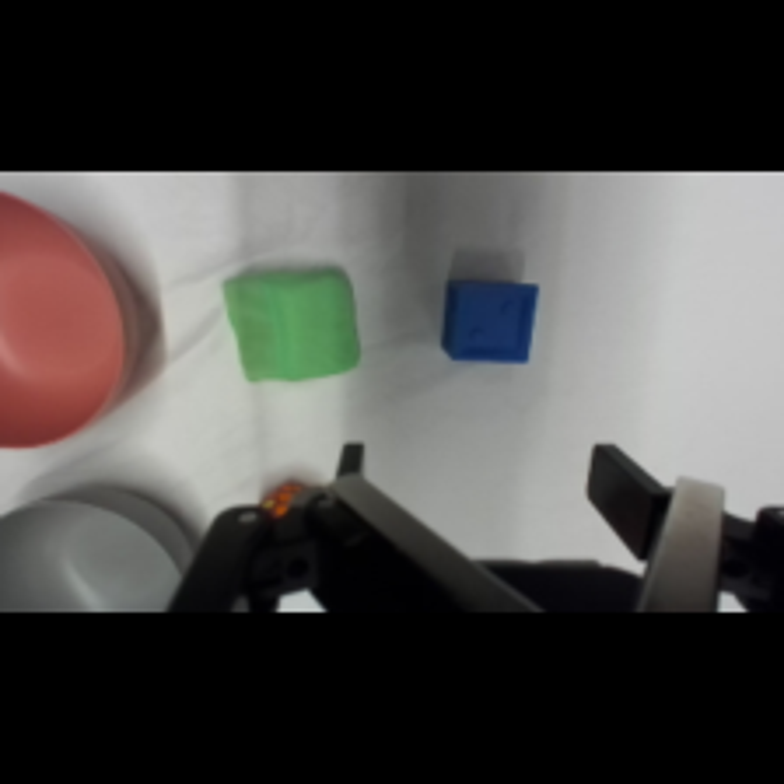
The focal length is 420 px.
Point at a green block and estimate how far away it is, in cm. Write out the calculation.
Position in the image: (288, 323)
Edge pixels: (235, 331), (354, 320)
Apparent span = √((354 − 235)² + (331 − 320)²) = 120 px
Physical span ≈ 9.2 cm
Depth = focal length × physical span / apparent span = 420 × 9.2 / 120 = 32.2 cm
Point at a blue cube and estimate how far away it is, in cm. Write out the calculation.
Position in the image: (484, 323)
Edge pixels: (488, 358), (492, 285)
Apparent span = √((492 − 488)² + (358 − 285)²) = 73 px
Physical span ≈ 5.0 cm
Depth = focal length × physical span / apparent span = 420 × 5.0 / 73 = 28.8 cm
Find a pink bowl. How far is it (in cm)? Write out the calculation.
Position in the image: (68, 320)
Edge pixels: (68, 229), (68, 435)
Apparent span = 435 − 229 = 206 px
Physical span ≈ 15.1 cm
Depth = focal length × physical span / apparent span = 420 × 15.1 / 206 = 30.8 cm
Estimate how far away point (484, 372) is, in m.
0.353
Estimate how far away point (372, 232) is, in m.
0.325
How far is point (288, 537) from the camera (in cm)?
10.2
